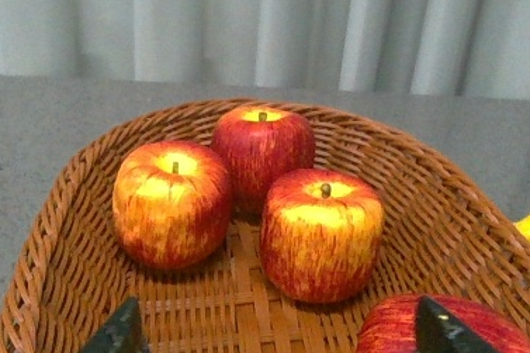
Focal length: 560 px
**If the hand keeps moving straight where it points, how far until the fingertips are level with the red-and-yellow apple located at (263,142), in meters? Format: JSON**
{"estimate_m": 0.229}

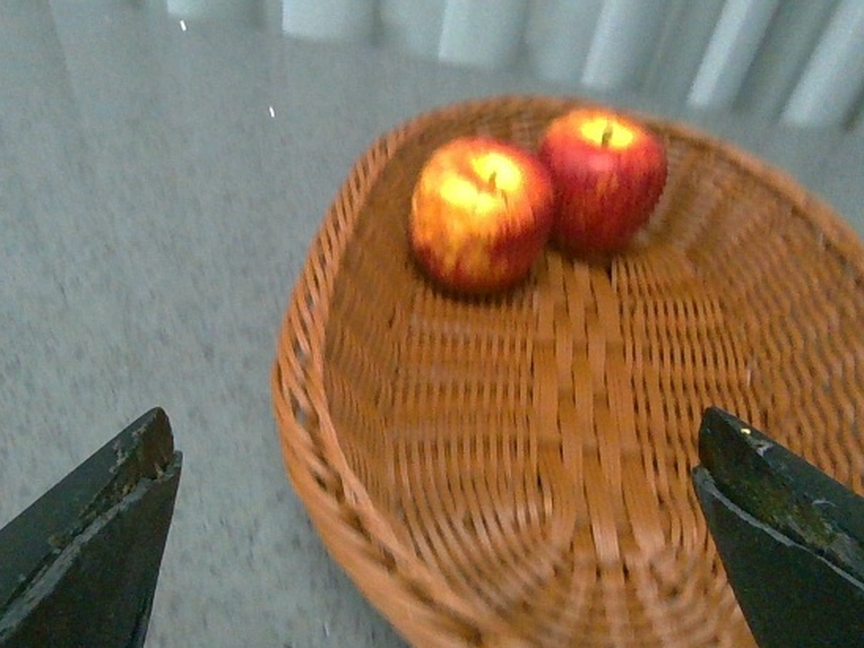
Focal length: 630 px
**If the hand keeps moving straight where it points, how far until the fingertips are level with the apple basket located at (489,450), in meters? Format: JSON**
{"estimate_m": 0.104}

